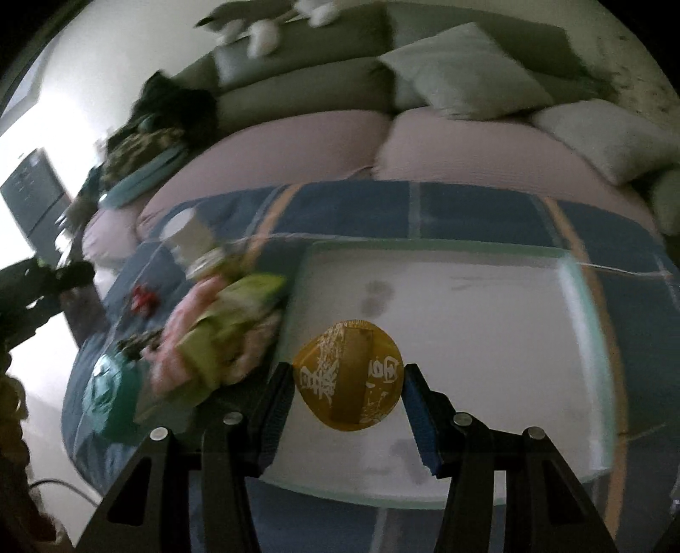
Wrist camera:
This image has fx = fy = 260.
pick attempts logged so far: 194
Is the white tray at 489,332 farther from the camera than the round yellow pouch at 349,379, or is it the other way around? The white tray.
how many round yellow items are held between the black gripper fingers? There's one held between the fingers.
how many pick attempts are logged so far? 194 pick attempts
Out of the spot at pixel 505,334 and the spot at pixel 330,482, which one is the farther away? The spot at pixel 505,334.
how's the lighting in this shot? Dim, with a brighter patch at left.
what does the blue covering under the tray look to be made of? It looks like woven fabric.
